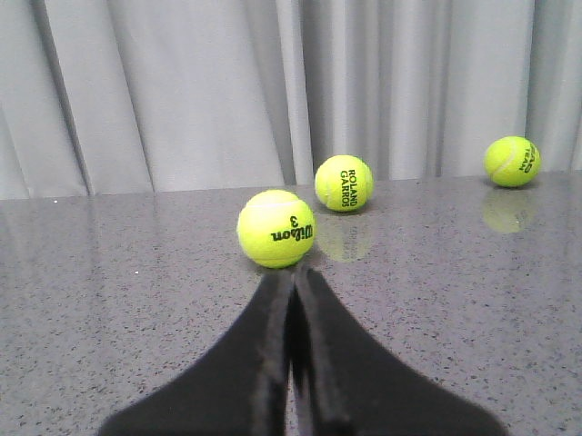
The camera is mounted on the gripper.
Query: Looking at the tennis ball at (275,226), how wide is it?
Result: 6.8 cm
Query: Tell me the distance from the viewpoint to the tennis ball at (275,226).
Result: 36.6 cm
